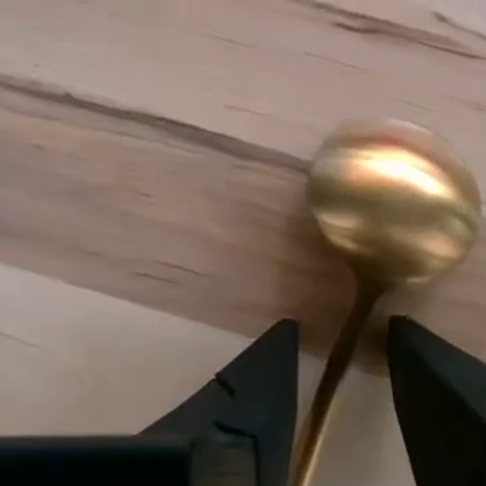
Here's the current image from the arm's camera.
The lateral and vertical move bringing the gripper in line with the all-gold spoon at (396,200) is 0.8 cm right and 3.4 cm up.
Along the gripper's own axes, the slim handle at (338,375) is offset from the fingertips by 0.2 cm left, 0.5 cm down and 0.9 cm back.
